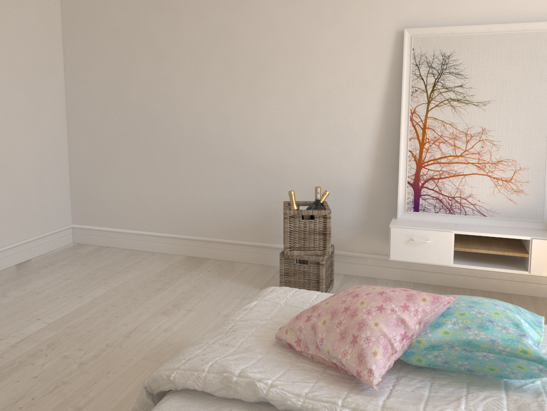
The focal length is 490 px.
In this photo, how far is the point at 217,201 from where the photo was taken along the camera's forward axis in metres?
3.58

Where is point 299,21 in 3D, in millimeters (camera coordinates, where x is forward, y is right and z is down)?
(3114, 173, -1212)

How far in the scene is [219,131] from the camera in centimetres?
346

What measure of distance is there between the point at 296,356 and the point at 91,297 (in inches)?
80.6

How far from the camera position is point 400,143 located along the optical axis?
2956 millimetres

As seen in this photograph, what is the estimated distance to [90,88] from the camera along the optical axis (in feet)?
12.3

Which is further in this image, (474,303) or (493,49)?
(493,49)

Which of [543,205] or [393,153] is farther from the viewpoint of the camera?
[393,153]

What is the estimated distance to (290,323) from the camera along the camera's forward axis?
1.34 m

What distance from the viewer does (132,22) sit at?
3.52 metres

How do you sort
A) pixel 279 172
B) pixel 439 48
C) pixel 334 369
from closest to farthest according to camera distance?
1. pixel 334 369
2. pixel 439 48
3. pixel 279 172

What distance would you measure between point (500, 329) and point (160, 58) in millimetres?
3015

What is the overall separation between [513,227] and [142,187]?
2.60 meters

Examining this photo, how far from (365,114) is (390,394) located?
7.34ft

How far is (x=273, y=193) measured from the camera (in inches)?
135

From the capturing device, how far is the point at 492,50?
2.74 meters

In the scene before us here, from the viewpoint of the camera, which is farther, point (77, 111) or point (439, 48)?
point (77, 111)

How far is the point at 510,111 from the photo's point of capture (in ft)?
9.01

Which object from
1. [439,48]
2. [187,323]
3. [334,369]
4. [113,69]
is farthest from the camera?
[113,69]

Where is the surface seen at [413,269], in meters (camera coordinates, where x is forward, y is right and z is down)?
(3.20, 0.90, 0.41)

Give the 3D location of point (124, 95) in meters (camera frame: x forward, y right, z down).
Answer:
(3.67, -1.14, -0.85)

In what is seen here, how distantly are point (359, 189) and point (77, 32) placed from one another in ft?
8.18

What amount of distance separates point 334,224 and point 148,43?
1899 millimetres
